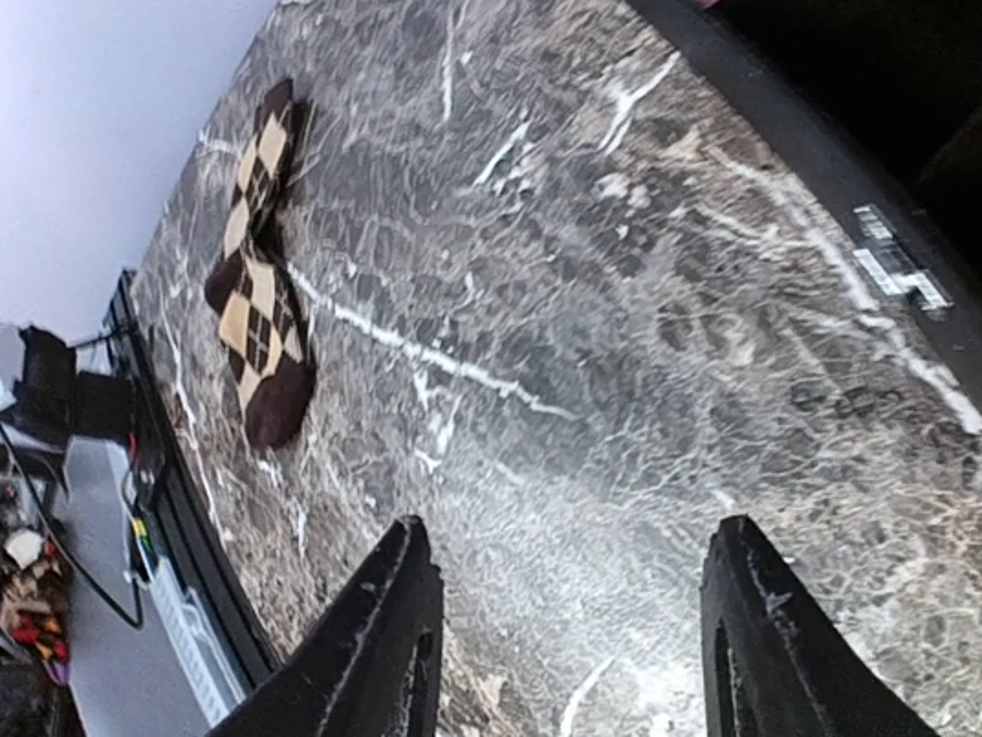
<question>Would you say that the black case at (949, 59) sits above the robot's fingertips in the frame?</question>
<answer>Yes.</answer>
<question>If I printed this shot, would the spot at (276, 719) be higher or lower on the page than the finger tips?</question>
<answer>In the shot, the spot at (276, 719) appears lower than the finger tips.</answer>
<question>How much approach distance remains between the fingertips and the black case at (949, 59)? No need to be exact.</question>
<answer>16 centimeters forward.</answer>
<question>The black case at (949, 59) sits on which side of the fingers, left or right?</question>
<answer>Should be right.</answer>
